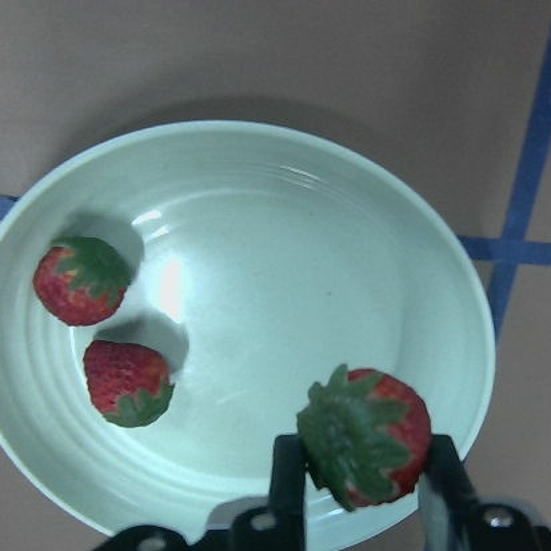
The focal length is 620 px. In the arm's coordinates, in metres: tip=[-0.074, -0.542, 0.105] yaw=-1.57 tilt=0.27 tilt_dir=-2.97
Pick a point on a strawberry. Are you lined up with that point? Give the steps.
Strawberry: pixel (364, 426)
Spot straight below the gripper: (341, 303)
Error right in the image ≈ -0.001 m
Error up in the image ≈ 0.024 m, after correcting for the viewing angle (in raw pixels, the point is below the landing spot)
Image right, in the arm's axes = (cos(yaw), sin(yaw)) = (cos(-1.57), sin(-1.57)) = (0.001, -1.000)
Image up, in the arm's axes = (-sin(yaw), cos(yaw)) = (1.000, 0.001)
Move = error right * image right + error up * image up = -0.001 * (0.001, -1.000) + 0.024 * (1.000, 0.001) = (0.024, 0.001) m
Goal = tip + move = (-0.074, -0.542) + (0.024, 0.001) = (-0.050, -0.541) m
Distance to move = sqrt(0.024^2 + 0.001^2) = 0.024 m
Lined up (within 0.02 m)? 0.024 >= 0.02, so no
